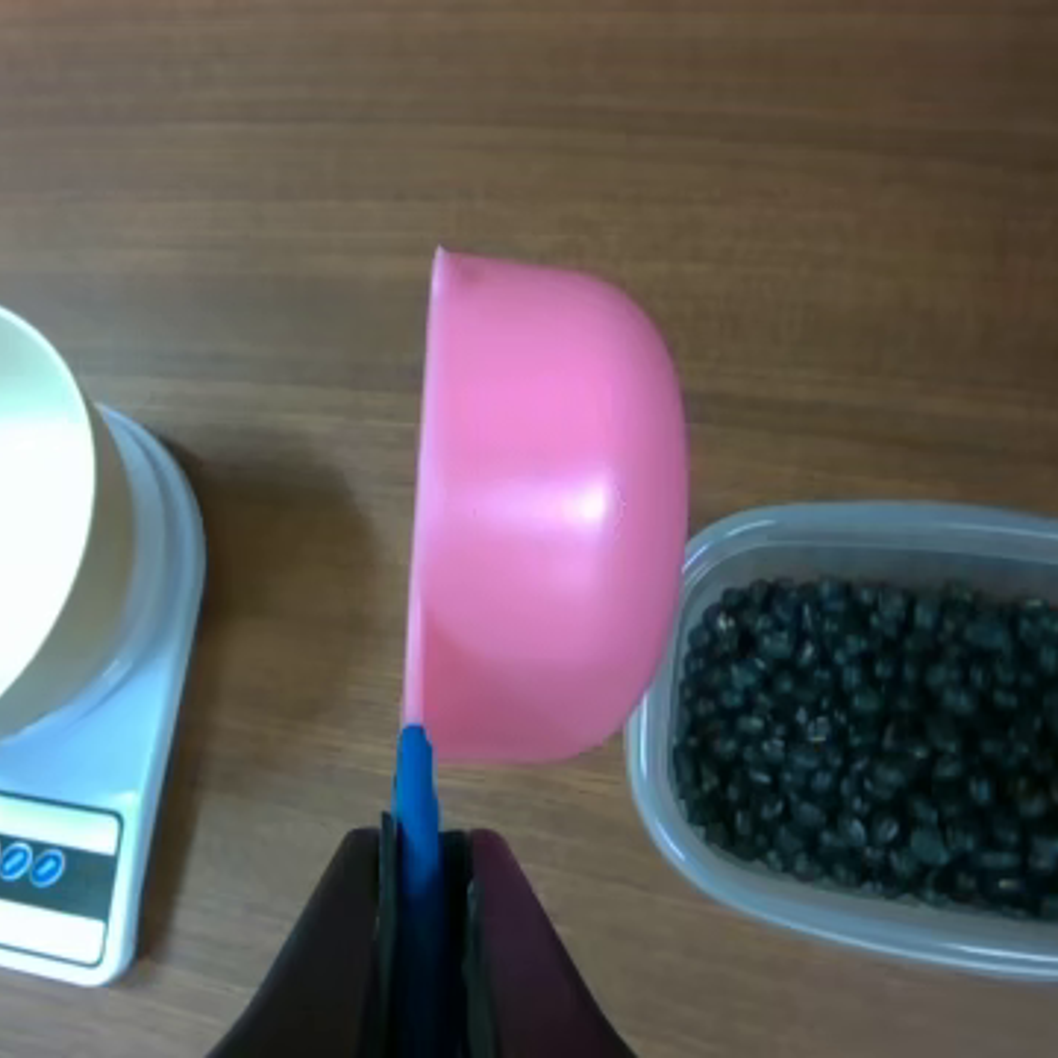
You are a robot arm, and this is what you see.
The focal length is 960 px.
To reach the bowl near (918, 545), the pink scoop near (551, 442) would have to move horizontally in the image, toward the right.
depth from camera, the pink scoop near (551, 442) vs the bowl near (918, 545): closer
